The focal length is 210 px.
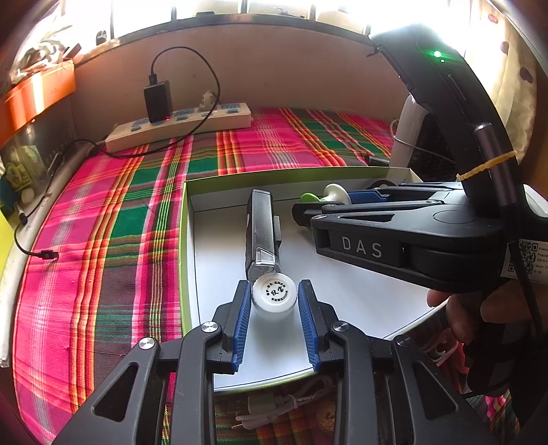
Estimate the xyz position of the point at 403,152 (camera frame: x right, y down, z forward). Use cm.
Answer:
(15.5, -9.6, 20.5)

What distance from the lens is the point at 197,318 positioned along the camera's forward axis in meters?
0.114

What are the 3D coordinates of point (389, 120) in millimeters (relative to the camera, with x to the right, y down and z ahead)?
(318, -309, 456)

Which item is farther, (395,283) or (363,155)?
(363,155)

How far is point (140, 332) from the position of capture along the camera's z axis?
0.109 m

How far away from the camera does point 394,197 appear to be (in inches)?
5.39

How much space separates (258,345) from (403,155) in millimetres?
249

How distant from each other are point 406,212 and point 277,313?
0.266 ft

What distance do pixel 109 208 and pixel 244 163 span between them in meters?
0.164

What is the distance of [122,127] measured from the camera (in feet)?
0.892

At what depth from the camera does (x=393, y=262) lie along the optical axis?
63 mm

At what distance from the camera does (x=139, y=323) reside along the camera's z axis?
112 mm

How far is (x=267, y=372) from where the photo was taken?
0.103 metres

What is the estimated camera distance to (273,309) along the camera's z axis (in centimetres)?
10.7

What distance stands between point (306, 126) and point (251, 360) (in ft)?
1.174

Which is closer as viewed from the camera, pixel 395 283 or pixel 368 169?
pixel 395 283

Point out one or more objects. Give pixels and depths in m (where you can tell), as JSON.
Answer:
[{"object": "small white round jar", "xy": [274, 296], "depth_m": 0.111}, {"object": "loose cable", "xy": [48, 255]}]

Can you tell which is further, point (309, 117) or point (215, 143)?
point (309, 117)
